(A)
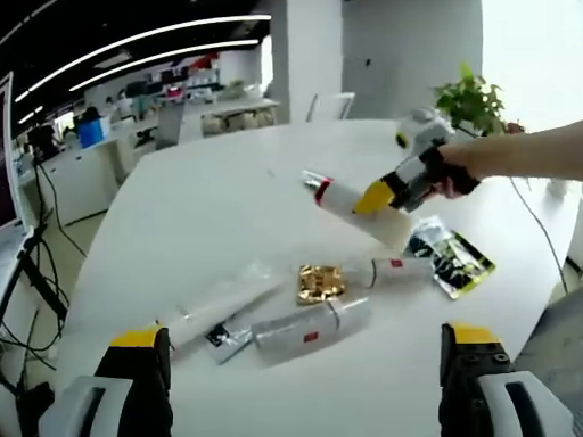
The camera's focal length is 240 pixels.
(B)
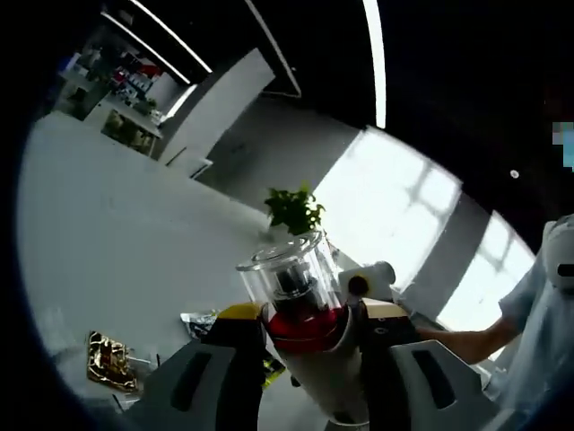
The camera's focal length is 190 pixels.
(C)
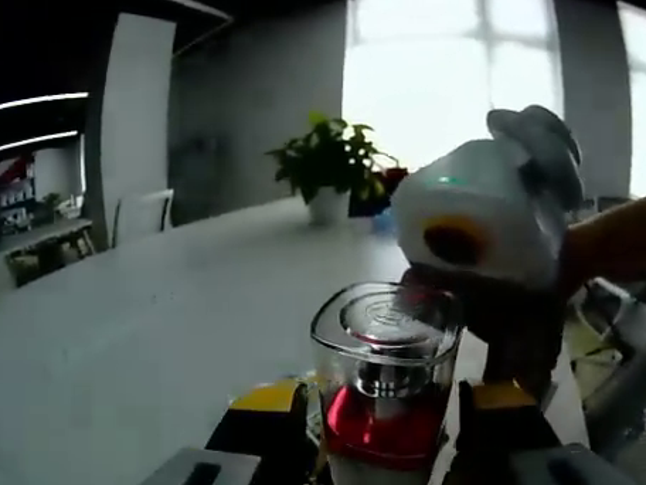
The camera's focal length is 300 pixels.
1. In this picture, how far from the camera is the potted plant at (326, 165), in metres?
0.89 metres
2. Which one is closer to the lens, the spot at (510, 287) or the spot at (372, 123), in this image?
the spot at (510, 287)
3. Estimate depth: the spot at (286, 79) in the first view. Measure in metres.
2.39 metres
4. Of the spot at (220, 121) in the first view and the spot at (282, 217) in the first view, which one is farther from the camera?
the spot at (220, 121) in the first view
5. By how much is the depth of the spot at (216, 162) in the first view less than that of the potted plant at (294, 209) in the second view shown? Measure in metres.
0.31 metres
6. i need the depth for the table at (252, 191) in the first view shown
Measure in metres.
0.51 metres
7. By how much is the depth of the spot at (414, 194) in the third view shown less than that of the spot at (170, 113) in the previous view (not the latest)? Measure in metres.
3.24 metres
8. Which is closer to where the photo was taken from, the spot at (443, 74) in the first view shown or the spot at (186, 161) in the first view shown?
the spot at (186, 161) in the first view shown
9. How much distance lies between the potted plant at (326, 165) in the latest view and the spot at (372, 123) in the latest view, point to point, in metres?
1.48 metres
